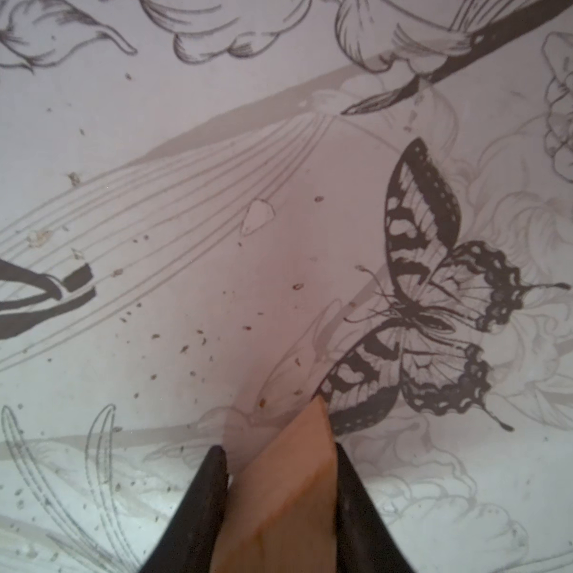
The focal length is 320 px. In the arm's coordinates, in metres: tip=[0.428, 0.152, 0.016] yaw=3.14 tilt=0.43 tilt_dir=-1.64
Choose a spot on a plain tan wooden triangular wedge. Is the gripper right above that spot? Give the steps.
Plain tan wooden triangular wedge: at (285, 495)
Where the gripper would land: (275, 464)
Gap right in the picture ≈ 0.002 m
Gap up in the picture ≈ 0.006 m (as if seen from straight overhead; perspective puts the point's pixel below the landing spot)
Picture right, in the arm's axes = (cos(yaw), sin(yaw)) = (cos(3.14), sin(3.14)) = (-1.000, 0.002)
Picture up, in the arm's axes = (-sin(yaw), cos(yaw)) = (-0.002, -1.000)
Move = gap right * picture right + gap up * picture up = 0.002 * (-1.000, 0.002) + 0.006 * (-0.002, -1.000) = (-0.002, -0.006) m
New position = tip + move = (0.428, 0.152) + (-0.002, -0.006) = (0.426, 0.146) m
Distance to move = sqrt((-0.002)^2 + (-0.006)^2) = 0.006 m
Lined up (within 0.02 m)? 0.006 < 0.02, so yes
